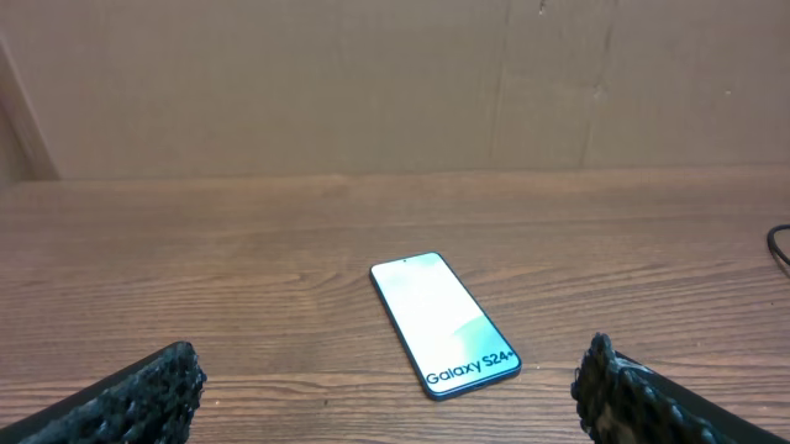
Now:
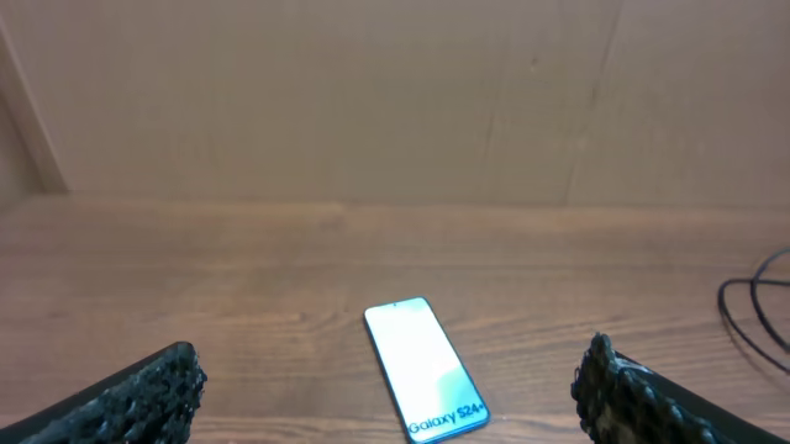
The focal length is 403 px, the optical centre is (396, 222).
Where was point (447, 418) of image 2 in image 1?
[471, 367]
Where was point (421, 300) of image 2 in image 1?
[434, 255]
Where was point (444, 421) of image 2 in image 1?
[468, 370]
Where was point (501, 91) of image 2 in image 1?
[508, 43]
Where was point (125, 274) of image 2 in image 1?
[110, 245]
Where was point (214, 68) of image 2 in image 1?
[204, 31]
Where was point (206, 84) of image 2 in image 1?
[197, 49]
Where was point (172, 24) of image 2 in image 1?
out of view
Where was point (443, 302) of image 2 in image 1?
[459, 257]
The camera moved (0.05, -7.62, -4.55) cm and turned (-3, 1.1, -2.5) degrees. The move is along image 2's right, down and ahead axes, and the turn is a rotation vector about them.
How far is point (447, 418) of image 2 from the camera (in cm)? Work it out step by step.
In image 1: (471, 367)
Lens distortion: small
With the camera's turn undone = (471, 367) rotated by (3, -1.1, 2.5) degrees = (456, 346)
Shift in y = 346 − 418 = -72 px
Pixels from centre = 346 − 222 = 124 px
Depth = (focal length × move down − pixels from centre × move ahead) ÷ shift = (403 × (-7.62) − 124 × (-4.55)) ÷ (-72) = (-3070.86 − (-564.2)) ÷ (-72) = -2506.66 ÷ (-72) = 34.8 cm
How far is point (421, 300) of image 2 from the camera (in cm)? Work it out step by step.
In image 1: (434, 255)
Lens distortion: small
With the camera's turn undone = (434, 255) rotated by (3, -1.1, 2.5) degrees = (425, 235)
Shift in y = 235 − 300 = -65 px
Pixels from centre = 235 − 222 = 13 px
Depth = (focal length × move down − pixels from centre × move ahead) ÷ shift = (403 × (-7.62) − 13 × (-4.55)) ÷ (-65) = (-3070.86 − (-59.15)) ÷ (-65) = -3011.71 ÷ (-65) = 46.3 cm
